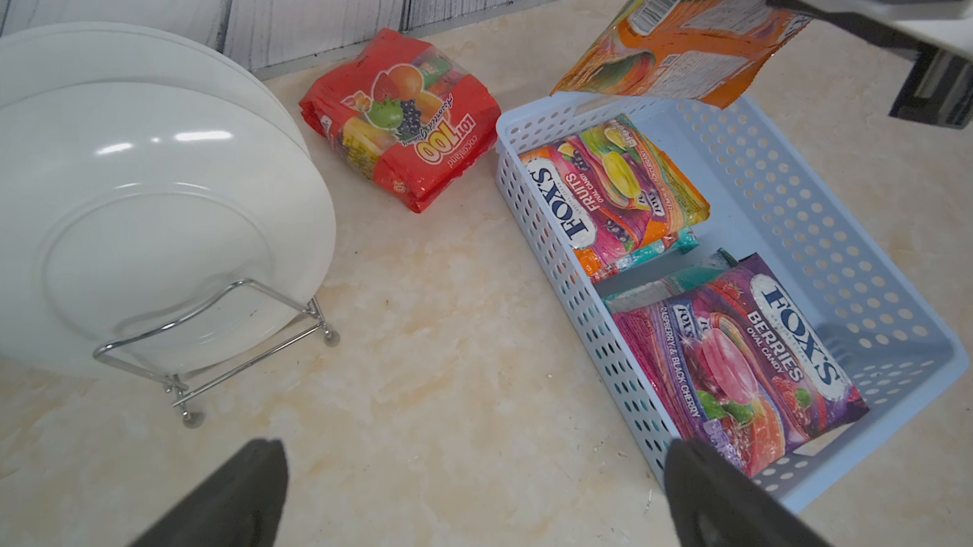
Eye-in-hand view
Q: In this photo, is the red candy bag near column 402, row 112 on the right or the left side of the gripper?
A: left
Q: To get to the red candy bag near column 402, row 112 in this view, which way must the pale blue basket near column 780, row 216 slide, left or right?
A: left
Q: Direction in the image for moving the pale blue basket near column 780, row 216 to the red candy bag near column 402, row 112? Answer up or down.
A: up
